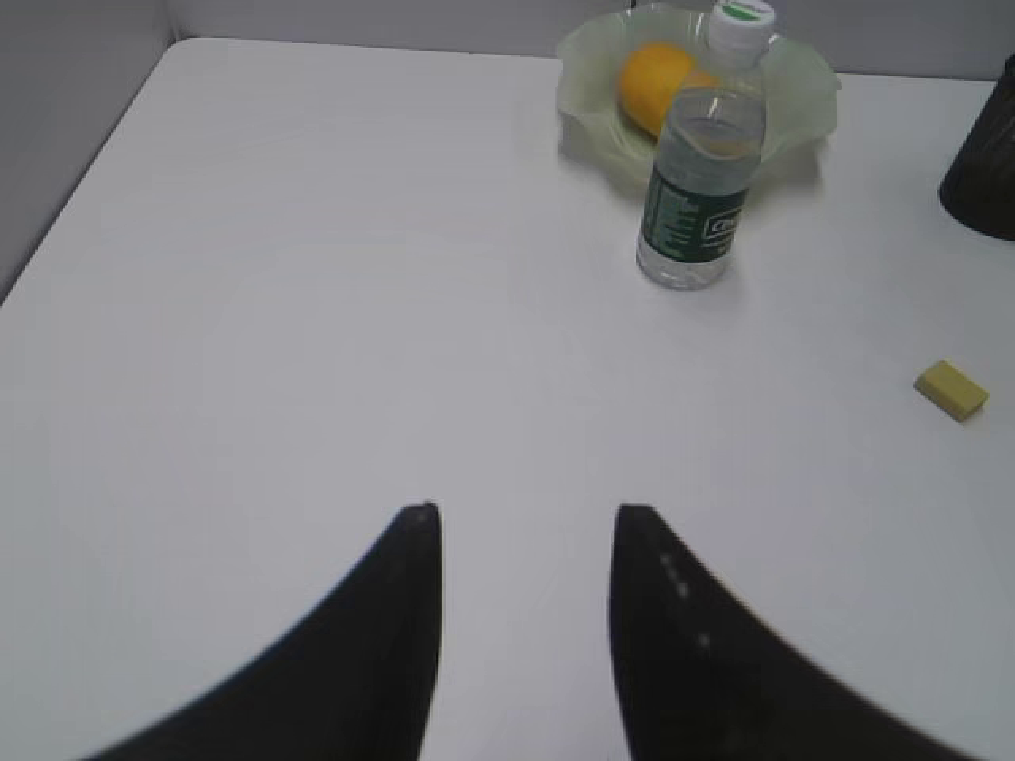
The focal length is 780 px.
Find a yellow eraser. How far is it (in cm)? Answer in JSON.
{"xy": [942, 381], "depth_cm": 44.5}
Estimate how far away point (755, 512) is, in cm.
39.6
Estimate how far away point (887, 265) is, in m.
0.528
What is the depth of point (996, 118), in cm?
51.9
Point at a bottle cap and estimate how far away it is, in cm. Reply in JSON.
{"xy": [741, 24], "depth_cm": 38.5}
